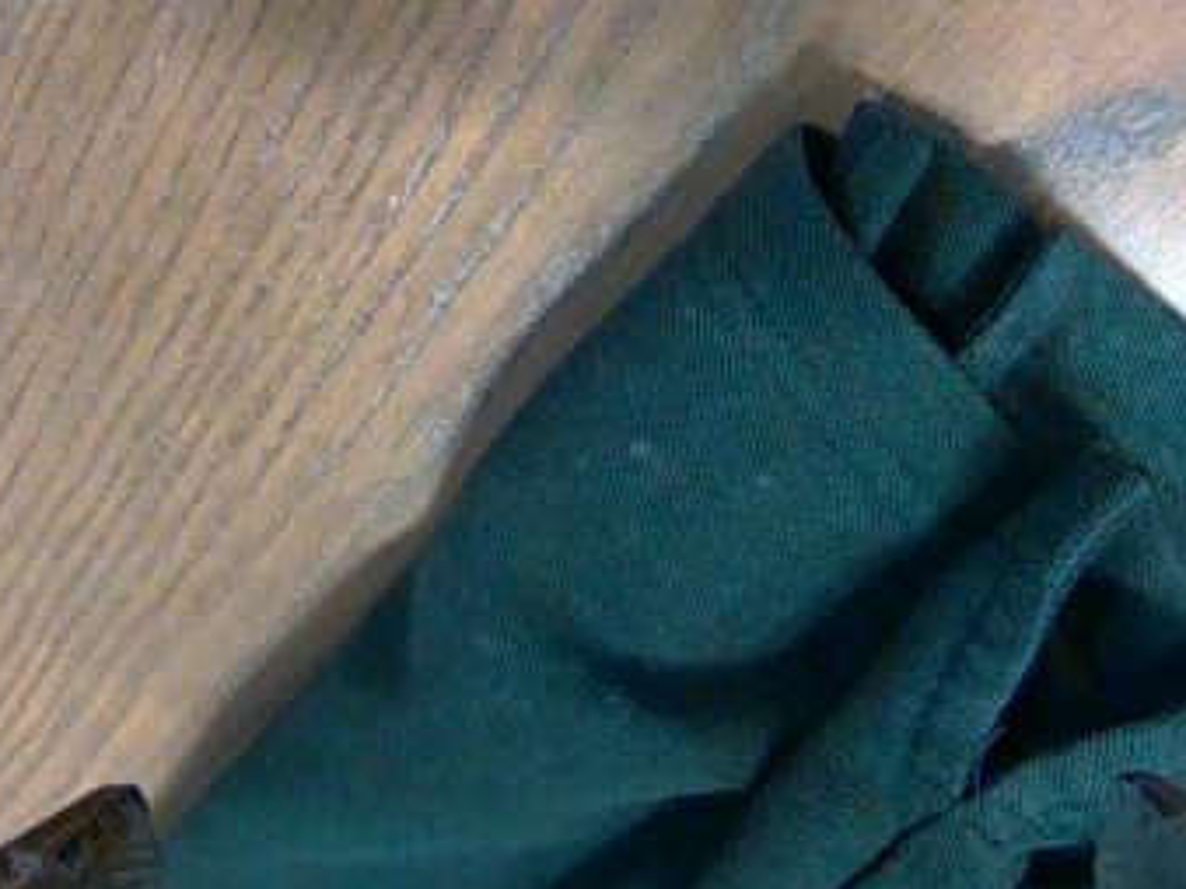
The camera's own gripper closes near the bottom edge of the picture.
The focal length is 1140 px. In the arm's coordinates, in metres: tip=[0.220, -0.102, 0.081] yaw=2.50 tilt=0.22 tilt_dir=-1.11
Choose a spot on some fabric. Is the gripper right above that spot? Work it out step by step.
Fabric: pixel (904, 554)
Going straight down, the gripper lands at: (719, 547)
Gap right in the image ≈ 0.026 m
Gap up in the image ≈ -0.001 m
Image right, in the arm's axes = (cos(yaw), sin(yaw)) = (cos(2.50), sin(2.50)) = (-0.801, 0.598)
Image up, in the arm's axes = (-sin(yaw), cos(yaw)) = (-0.598, -0.801)
Move = gap right × image right + gap up × image up = 0.026 × (-0.801, 0.598) + (-0.001) × (-0.598, -0.801) = (-0.020, 0.016) m
New position = tip + move = (0.220, -0.102) + (-0.020, 0.016) = (0.200, -0.086) m
Distance to move = √((-0.020)² + 0.016²) = 0.026 m
Lined up (within 0.02 m)? 0.026 ≥ 0.02, so no
